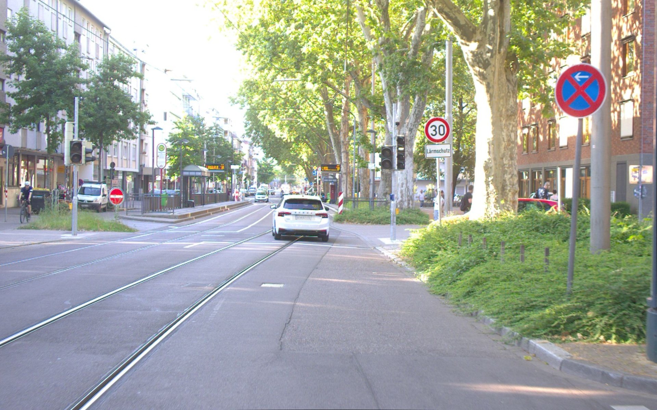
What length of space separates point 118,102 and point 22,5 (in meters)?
9.34

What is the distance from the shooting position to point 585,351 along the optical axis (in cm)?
1120

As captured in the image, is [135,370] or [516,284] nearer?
[135,370]

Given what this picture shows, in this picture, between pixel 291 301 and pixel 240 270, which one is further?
pixel 240 270

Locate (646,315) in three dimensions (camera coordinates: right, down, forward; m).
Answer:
(3.24, 1.16, 11.86)

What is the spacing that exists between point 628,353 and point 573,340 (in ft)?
3.06

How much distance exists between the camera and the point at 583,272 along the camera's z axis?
13.5 metres

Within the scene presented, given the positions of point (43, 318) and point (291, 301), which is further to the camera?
point (291, 301)

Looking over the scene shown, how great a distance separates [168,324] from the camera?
1326 cm

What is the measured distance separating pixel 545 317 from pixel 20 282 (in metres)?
9.59

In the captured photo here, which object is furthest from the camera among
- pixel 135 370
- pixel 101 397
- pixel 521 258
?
pixel 521 258

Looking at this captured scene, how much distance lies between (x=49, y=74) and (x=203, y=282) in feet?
140

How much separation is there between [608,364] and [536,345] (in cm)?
167

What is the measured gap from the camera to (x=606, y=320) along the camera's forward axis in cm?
1188

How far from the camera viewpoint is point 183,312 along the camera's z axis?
576 inches

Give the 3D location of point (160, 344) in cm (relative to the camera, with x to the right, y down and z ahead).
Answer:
(-166, 143, 1173)

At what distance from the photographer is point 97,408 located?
816 centimetres

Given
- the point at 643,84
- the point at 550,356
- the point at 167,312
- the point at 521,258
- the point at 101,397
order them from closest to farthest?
the point at 101,397, the point at 550,356, the point at 167,312, the point at 521,258, the point at 643,84

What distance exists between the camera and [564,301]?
1298 centimetres

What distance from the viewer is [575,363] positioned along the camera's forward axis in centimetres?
1055

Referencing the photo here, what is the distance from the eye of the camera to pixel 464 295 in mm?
17153

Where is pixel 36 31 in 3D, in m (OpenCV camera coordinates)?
(-14.78, -8.56, 59.77)

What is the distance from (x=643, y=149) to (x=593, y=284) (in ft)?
146
